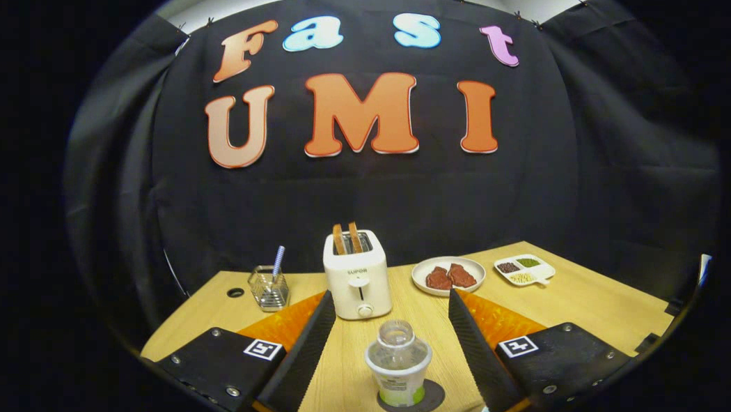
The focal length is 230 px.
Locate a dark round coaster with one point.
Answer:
[431,396]

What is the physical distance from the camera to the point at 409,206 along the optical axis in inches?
26.57

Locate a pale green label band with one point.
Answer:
[395, 398]

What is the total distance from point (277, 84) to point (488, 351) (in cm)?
81.2

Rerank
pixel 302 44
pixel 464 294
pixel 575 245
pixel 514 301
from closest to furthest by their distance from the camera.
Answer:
pixel 464 294
pixel 514 301
pixel 302 44
pixel 575 245

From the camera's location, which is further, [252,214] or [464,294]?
[252,214]

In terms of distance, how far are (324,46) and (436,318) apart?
0.937 metres

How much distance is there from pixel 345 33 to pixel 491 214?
915 mm

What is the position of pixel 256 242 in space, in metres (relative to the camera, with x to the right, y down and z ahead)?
(-0.361, 0.137, 0.684)

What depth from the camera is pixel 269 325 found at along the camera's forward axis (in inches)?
3.81

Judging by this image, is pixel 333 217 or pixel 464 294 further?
pixel 333 217

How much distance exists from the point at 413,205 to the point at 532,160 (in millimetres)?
536

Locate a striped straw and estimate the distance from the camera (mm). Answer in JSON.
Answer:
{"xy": [278, 260], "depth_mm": 470}

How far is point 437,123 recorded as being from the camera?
0.643 m

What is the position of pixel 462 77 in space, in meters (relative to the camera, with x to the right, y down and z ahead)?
(0.326, -0.519, 0.625)

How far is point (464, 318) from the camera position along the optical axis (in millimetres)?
102

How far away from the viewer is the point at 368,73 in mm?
606

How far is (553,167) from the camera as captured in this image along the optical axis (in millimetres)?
710

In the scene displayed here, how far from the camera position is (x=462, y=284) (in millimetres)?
462

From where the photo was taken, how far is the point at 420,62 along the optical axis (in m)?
0.608
